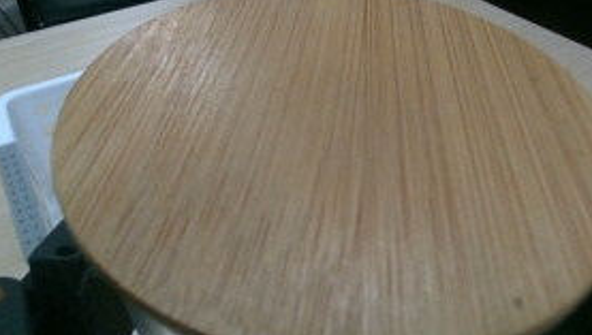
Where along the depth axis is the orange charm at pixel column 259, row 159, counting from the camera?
I don't see the orange charm anywhere in the frame.
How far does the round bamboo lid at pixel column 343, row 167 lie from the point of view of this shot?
71 mm
